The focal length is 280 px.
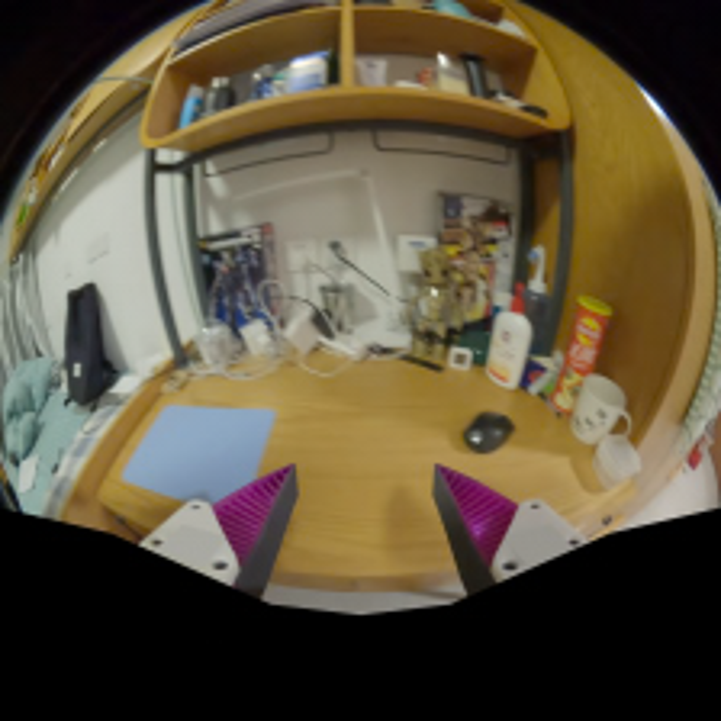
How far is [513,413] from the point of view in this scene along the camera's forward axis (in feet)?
1.52

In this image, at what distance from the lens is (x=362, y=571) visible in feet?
0.85

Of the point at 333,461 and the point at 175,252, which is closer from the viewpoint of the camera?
the point at 333,461

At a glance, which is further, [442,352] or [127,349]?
[127,349]

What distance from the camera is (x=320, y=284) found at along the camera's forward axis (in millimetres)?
704

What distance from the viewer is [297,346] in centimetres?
63.8

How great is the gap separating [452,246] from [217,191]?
0.62 metres

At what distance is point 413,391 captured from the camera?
540 millimetres

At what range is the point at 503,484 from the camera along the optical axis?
342 millimetres

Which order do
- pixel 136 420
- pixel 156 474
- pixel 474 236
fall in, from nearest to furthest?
pixel 156 474 < pixel 136 420 < pixel 474 236

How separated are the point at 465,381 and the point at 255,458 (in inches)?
16.82

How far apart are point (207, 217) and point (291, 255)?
0.27 meters

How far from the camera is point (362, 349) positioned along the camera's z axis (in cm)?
63.8

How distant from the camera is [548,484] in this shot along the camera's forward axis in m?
0.32

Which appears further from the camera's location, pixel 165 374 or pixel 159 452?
pixel 165 374

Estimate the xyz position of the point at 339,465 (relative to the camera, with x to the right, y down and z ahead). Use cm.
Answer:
(-3.2, 15.7, 40.1)

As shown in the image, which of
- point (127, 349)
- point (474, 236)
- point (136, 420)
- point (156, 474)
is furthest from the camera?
point (127, 349)

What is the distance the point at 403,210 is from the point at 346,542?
2.241ft

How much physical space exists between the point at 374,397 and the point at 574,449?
1.294 ft

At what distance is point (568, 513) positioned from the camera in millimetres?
270

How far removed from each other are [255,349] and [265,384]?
141mm

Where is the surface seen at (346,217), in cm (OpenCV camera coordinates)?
(-3.7, -34.8, 62.7)

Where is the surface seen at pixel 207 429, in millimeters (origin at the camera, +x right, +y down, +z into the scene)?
(-290, 132, 465)
